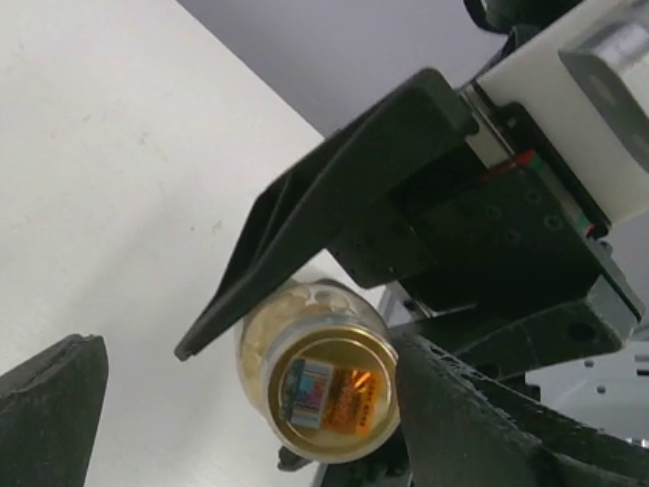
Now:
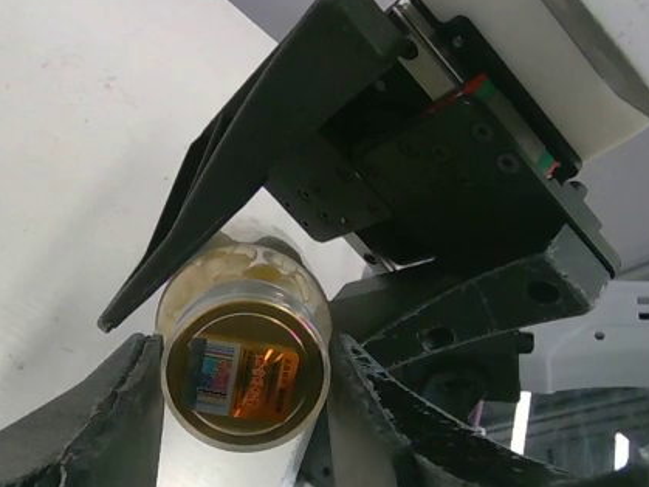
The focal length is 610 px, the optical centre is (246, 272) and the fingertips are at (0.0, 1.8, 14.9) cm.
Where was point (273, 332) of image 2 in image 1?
[360, 355]
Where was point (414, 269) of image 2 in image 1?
[453, 314]
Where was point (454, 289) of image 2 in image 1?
[502, 329]
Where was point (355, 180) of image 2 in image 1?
[409, 234]
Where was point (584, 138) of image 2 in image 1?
[614, 205]
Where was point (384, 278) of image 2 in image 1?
[424, 323]
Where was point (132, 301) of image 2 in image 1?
[213, 331]
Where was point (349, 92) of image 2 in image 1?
[426, 158]
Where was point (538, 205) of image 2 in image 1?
[576, 258]
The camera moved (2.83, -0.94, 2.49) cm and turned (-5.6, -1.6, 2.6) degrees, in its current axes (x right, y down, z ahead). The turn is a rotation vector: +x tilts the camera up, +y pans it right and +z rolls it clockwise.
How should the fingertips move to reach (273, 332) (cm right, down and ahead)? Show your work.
Same point in image 1: (360, 355)
Lens distortion: small
Corrected for the turn = (360, 355) rotated by (5.6, 1.6, -2.6) degrees = (379, 290)
Shift in x = 379 − 273 = 106 px
Pixels from centre = 379 − 246 = 133 px
Depth = (focal length × move right − pixels from centre × move ahead) / shift = (610 × 2.83 − 133 × 2.49) / 106 = (1726.3 − 331.17) / 106 = 1395.13 / 106 = 13.2 cm
Right of the camera = (x − centre x) × depth / focal length = (273 − 246) × 13.2 / 610 = 0.6 cm
Down from the camera = (y − centre y) × depth / focal length = (332 − 272) × 13.2 / 610 = 1.3 cm
From the fingertips = (right, down, depth) − fingertips = (0.6, 1.3, 13.2) − (0.0, 1.8, 14.9) = (0.6, -0.5, -1.7) cm
Would the fingertips close on that exact spot? maybe
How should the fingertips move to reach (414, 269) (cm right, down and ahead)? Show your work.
Same point in image 1: (453, 314)
Lens distortion: small
Corrected for the turn = (453, 314) rotated by (5.6, 1.6, -2.6) degrees = (472, 245)
Shift in x = 472 − 414 = 58 px
Pixels from centre = 472 − 246 = 226 px
Depth = (focal length × move right − pixels from centre × move ahead) / shift = (610 × 2.83 − 226 × 2.49) / 58 = (1726.3 − 562.74) / 58 = 1163.56 / 58 = 20.1 cm
Right of the camera = (x − centre x) × depth / focal length = (414 − 246) × 20.1 / 610 = 5.5 cm
Down from the camera = (y − centre y) × depth / focal length = (269 − 272) × 20.1 / 610 = -0.1 cm
From the fingertips = (right, down, depth) − fingertips = (5.5, -0.1, 20.1) − (0.0, 1.8, 14.9) = (5.5, -1.9, 5.2) cm
Would the fingertips close on that exact spot? no
